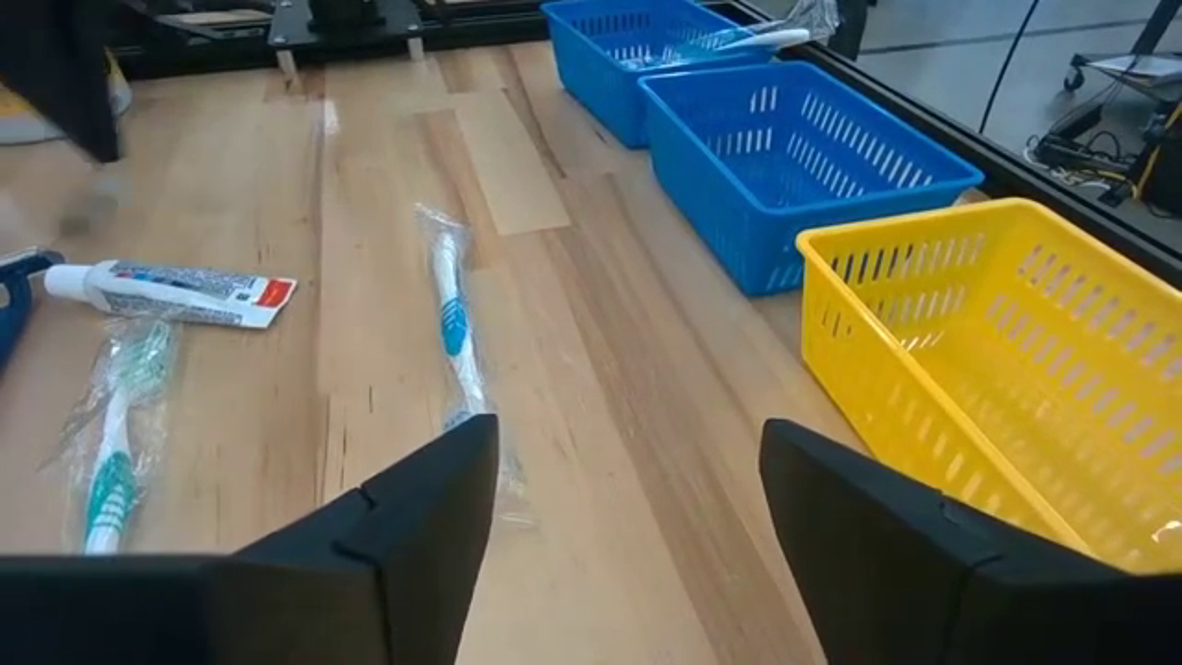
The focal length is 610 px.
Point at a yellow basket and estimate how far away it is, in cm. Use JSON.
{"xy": [990, 342], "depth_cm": 25.9}
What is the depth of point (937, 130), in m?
0.39
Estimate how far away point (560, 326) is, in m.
0.28
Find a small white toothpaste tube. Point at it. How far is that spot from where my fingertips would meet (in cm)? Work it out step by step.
Where the fingertips would meet: at (643, 439), depth ≈ 10.9 cm
Small white toothpaste tube: at (133, 289), depth ≈ 26.5 cm
Forward = object depth - fingertip depth = 26.5 - 10.9 = 15.6 cm
Right of the fingertips ≈ -21.0 cm
Down from the fingertips ≈ -3.9 cm
Distance = √(forward² + right² + down²) = √(15.6² + (-21.0)² + (-3.9)²) = 26.4 cm
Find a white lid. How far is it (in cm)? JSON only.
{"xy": [63, 276], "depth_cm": 27.2}
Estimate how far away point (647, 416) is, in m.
0.24
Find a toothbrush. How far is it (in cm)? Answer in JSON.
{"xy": [137, 370], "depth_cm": 24.9}
